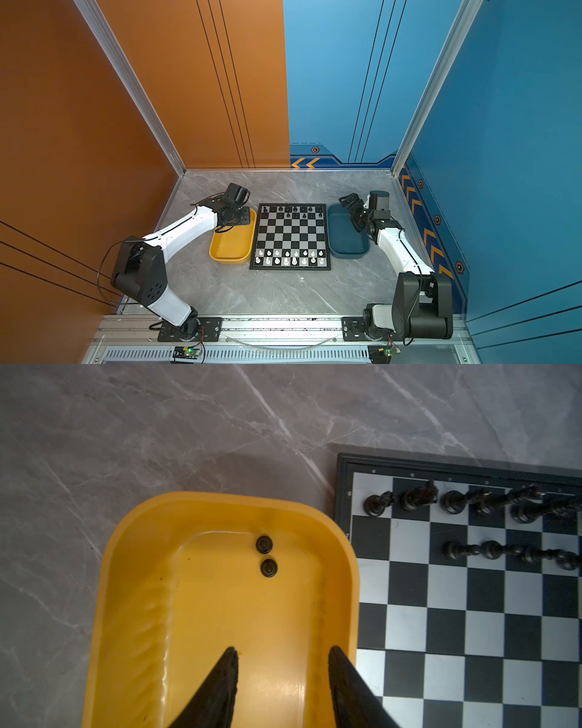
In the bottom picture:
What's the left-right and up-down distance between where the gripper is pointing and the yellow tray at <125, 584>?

0.108 m left; 0.001 m up

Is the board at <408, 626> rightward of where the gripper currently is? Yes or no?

Yes

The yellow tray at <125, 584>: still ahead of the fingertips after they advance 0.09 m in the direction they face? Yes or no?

No

